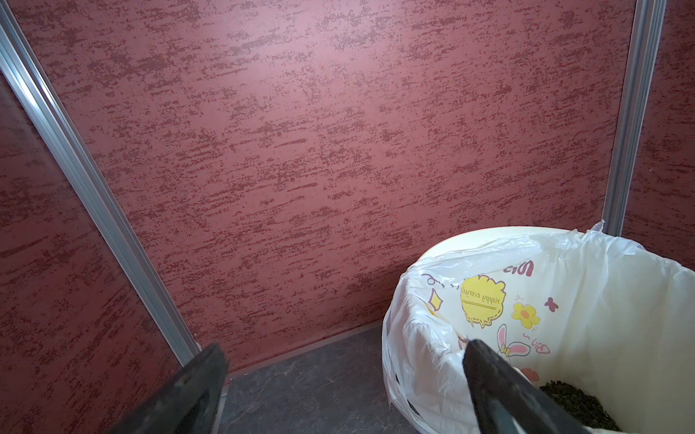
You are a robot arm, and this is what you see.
Find the real distance, not the image one, between the spot at column 187, row 309 and the spot at column 297, row 294. 247 mm
does the spot at column 496, row 374 sit further than 30 mm away from the lens yes
How far off is the spot at column 400, row 246 from whoever took this picture? 614 mm
distance from camera to the spot at column 187, row 309? 560 mm
Is the spot at column 297, row 294 or the spot at column 592, row 215 the nearer one? the spot at column 297, row 294
How far apart, point to point, are the spot at column 400, row 246 and the spot at column 592, row 215? 602 mm
i need the depth for the spot at column 160, row 262 514 mm
Tell me the distance from the viewpoint to the spot at column 381, row 281. 637 mm
